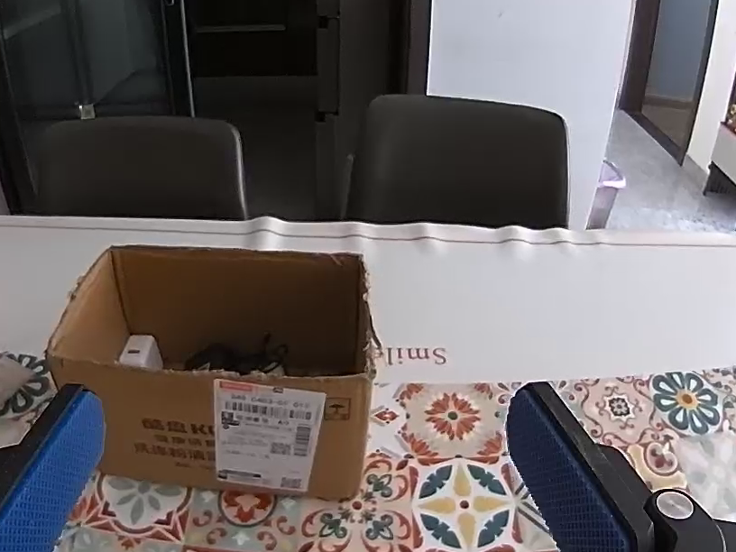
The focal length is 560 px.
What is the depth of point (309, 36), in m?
3.36
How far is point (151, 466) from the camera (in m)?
0.43
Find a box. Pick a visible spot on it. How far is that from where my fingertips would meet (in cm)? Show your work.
Where the fingertips would meet: pixel (308, 390), depth ≈ 12.9 cm
Box: pixel (194, 298), depth ≈ 50.9 cm
Forward = object depth - fingertip depth = 50.9 - 12.9 = 38.0 cm
Right of the fingertips ≈ -10.3 cm
Down from the fingertips ≈ 2.0 cm
Total distance = sqrt(forward^2 + right^2 + down^2) = sqrt(38.0^2 + (-10.3)^2 + 2.0^2) = 39.4 cm
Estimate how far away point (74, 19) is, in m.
1.57
